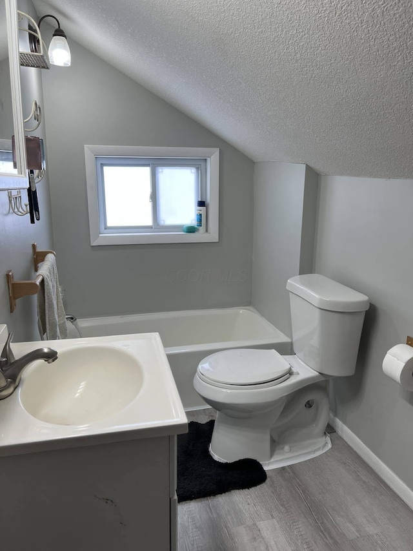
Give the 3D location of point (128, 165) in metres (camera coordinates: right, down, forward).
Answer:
(-0.57, -0.80, 2.96)

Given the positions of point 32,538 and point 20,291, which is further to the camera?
point 20,291

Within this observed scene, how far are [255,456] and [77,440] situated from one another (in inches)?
54.7

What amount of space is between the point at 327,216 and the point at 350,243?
264 millimetres

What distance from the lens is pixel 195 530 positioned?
5.49 ft

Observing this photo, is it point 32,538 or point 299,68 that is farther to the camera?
point 299,68

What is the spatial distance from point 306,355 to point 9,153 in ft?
5.31

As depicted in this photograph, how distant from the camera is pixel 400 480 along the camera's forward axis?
1821 millimetres

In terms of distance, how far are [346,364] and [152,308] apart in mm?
1585

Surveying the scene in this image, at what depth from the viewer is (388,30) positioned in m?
0.92

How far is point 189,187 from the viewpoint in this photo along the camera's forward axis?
3104mm

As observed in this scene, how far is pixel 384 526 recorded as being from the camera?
1.67 metres

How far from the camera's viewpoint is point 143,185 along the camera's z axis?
9.95 feet

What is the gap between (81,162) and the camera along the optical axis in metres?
2.75

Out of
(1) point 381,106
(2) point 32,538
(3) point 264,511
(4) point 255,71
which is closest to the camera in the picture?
(2) point 32,538

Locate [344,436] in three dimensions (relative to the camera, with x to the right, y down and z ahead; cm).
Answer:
(75, 88, 221)

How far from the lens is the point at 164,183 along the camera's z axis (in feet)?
10.0

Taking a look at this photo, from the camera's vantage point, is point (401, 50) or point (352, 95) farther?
point (352, 95)

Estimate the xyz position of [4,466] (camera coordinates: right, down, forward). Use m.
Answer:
(-0.43, 0.40, 0.86)

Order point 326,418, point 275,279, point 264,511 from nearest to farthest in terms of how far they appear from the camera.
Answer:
point 264,511 → point 326,418 → point 275,279

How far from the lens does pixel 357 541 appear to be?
1.60 m

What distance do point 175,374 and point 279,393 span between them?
0.75 meters

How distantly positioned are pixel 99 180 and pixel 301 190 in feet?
4.77
